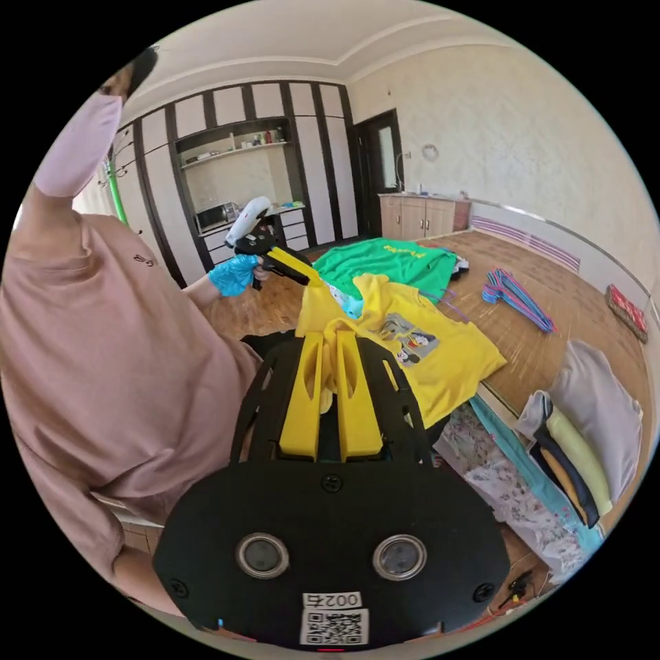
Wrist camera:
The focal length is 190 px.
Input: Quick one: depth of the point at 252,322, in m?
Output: Roughly 2.236 m.
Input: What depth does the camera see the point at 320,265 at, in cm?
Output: Close to 124.0 cm.
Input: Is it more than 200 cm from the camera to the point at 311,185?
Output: yes
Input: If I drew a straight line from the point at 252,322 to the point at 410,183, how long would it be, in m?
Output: Somewhere around 3.548 m.
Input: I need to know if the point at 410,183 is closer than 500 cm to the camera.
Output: yes
